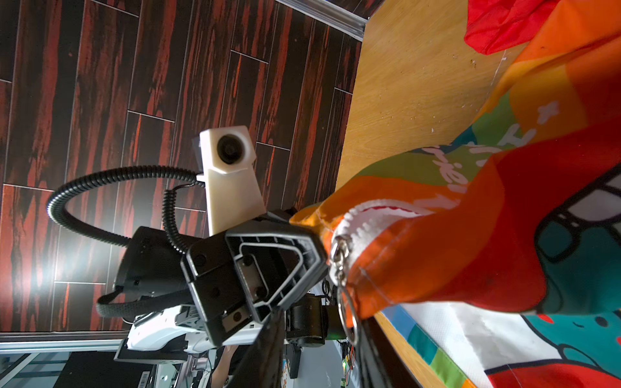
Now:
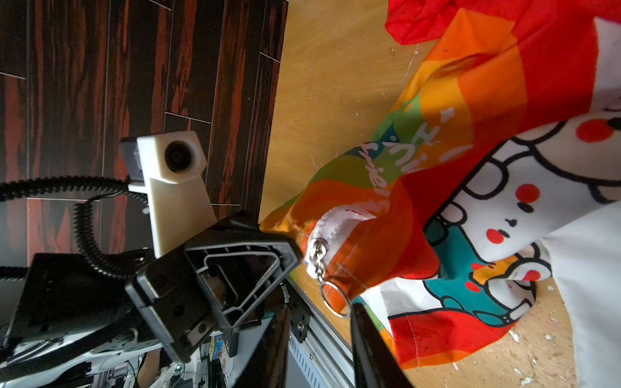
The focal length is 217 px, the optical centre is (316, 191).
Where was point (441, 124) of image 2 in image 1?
[538, 125]
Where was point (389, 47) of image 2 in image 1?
[469, 59]
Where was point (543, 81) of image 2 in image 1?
out of view
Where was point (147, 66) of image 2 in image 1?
[247, 107]
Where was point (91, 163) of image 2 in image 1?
hidden
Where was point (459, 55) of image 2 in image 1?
[562, 49]
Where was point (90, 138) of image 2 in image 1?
hidden
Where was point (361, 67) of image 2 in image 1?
[437, 84]
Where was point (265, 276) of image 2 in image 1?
moved
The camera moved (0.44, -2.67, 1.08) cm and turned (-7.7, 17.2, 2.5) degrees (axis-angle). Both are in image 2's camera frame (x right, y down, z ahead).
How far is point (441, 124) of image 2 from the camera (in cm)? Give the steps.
Match in image 1: (538, 125)
Lens distortion: small
Without the rotation = (538, 125) rotated by (7.7, -17.2, -2.5) degrees = (437, 102)
Parallax in y = 102 - 124 = -22 px
Pixels from centre = 102 - 191 = -89 px
Depth = (focal length · move down - pixels from centre · move ahead) / parallax = (217 · (-2.67) - (-89) · 1.08) / (-22) = (-579.39 - (-96.12)) / (-22) = -483.27 / (-22) = 22.0 cm
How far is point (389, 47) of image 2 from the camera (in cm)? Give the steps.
Match in image 1: (469, 59)
Lens distortion: small, but non-square pixels can throw off triangulation
Depth by eye ≈ 32.3 cm
